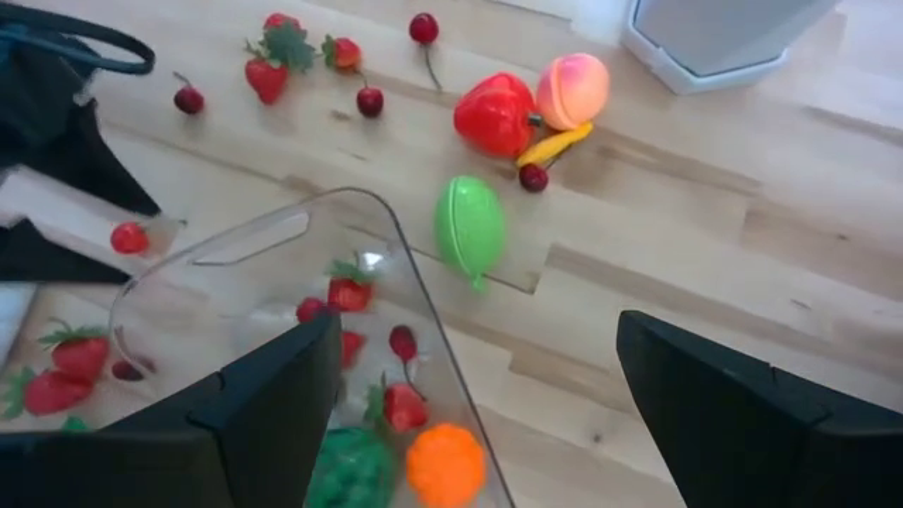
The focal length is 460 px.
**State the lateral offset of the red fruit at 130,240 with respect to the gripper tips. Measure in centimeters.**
26.0 centimeters to the left.

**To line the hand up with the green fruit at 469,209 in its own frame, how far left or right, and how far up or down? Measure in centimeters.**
0.2 centimeters to the right, then 2.9 centimeters down.

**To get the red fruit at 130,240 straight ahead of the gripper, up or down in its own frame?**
Down.

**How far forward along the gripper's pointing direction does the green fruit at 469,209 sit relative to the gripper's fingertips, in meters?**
0.209 meters.

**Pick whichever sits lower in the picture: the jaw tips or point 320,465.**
Point 320,465.

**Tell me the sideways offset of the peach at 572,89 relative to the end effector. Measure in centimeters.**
7.8 centimeters to the right.

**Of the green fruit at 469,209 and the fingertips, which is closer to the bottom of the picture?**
The fingertips.

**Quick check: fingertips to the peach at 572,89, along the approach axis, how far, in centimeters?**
25.7 centimeters.

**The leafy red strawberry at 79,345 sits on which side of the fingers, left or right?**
Left.

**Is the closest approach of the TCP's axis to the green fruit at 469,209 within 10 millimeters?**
No.

